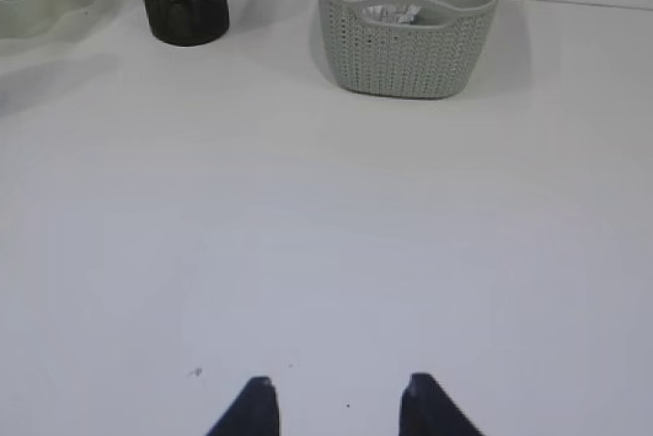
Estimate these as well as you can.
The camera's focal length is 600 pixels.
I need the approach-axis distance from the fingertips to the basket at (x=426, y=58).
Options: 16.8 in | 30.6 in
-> 16.8 in
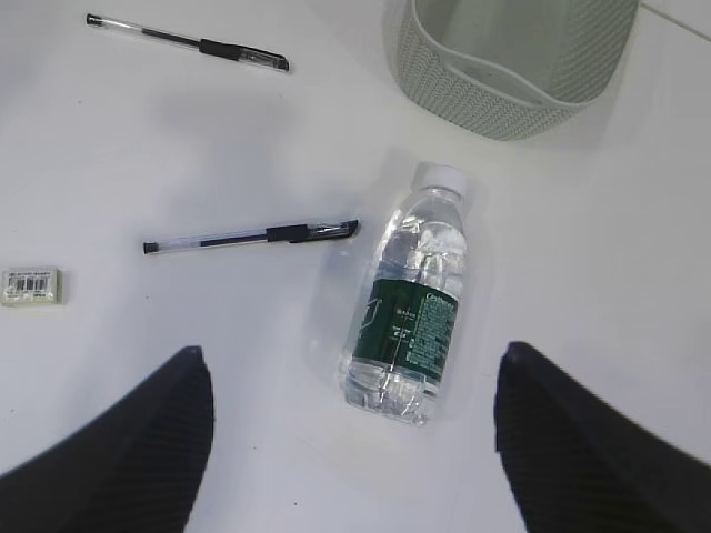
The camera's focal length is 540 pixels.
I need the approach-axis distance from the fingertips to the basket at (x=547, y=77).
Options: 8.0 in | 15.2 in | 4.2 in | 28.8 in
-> 15.2 in
